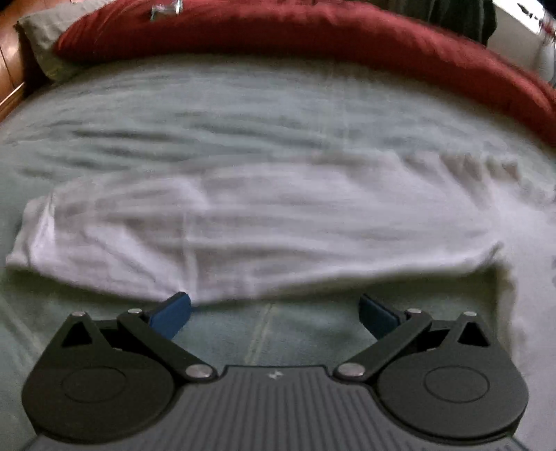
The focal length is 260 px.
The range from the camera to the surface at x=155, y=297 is 14 centimeters.
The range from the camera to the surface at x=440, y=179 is 21 centimeters.
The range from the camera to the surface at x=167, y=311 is 10 centimeters.
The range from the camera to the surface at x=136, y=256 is 16 centimeters.
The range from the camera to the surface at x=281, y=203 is 19 centimeters.
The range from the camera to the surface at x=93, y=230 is 17 centimeters.
